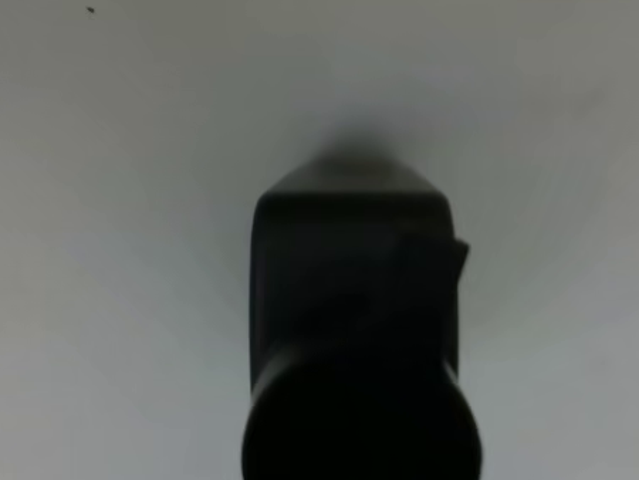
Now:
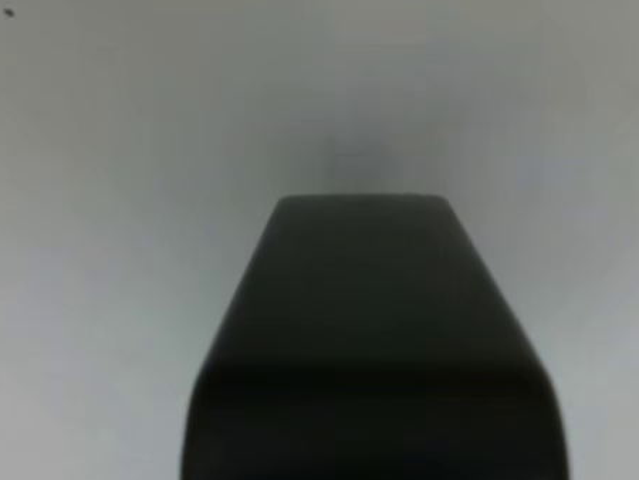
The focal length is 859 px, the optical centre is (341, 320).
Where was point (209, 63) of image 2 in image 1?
[236, 55]
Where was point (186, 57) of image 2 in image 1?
[219, 50]
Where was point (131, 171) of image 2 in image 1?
[169, 137]
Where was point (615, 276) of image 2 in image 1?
[548, 243]
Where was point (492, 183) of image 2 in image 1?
[452, 162]
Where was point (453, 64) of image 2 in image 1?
[424, 66]
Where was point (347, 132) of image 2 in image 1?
[340, 115]
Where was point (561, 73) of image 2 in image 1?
[506, 77]
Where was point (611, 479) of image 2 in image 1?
[545, 417]
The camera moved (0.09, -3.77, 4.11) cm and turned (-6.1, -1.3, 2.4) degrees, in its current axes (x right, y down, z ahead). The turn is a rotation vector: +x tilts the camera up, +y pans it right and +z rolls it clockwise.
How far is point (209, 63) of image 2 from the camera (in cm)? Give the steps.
Match in image 1: (236, 55)
Lens distortion: small
Corrected for the turn = (236, 55) rotated by (6.1, 1.3, -2.4) degrees = (239, -44)
Parallax in y = -44 − 63 = -107 px
Pixels from centre = -44 − 320 = -364 px
Depth = (focal length × move down − pixels from centre × move ahead) ÷ parallax = (859 × (-3.77) − (-364) × 4.11) ÷ (-107) = (-3238.43 − (-1496.04)) ÷ (-107) = -1742.39 ÷ (-107) = 16.3 cm
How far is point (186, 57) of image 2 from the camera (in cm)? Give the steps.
Match in image 1: (219, 50)
Lens distortion: small
Corrected for the turn = (219, 50) rotated by (6.1, 1.3, -2.4) degrees = (221, -48)
Parallax in y = -48 − 57 = -105 px
Pixels from centre = -48 − 320 = -368 px
Depth = (focal length × move down − pixels from centre × move ahead) ÷ parallax = (859 × (-3.77) − (-368) × 4.11) ÷ (-105) = (-3238.43 − (-1512.48)) ÷ (-105) = -1725.95 ÷ (-105) = 16.4 cm
